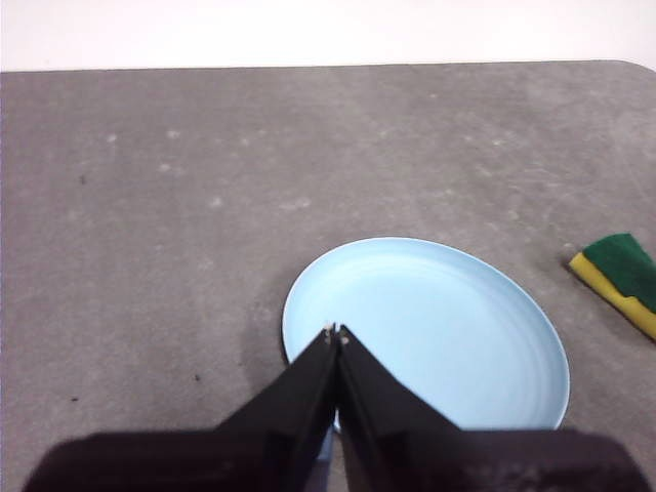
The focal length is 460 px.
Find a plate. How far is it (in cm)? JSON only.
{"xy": [449, 325], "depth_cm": 37.4}
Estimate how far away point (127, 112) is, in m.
0.584
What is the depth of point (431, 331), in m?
0.367
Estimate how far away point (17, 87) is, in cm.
59.8
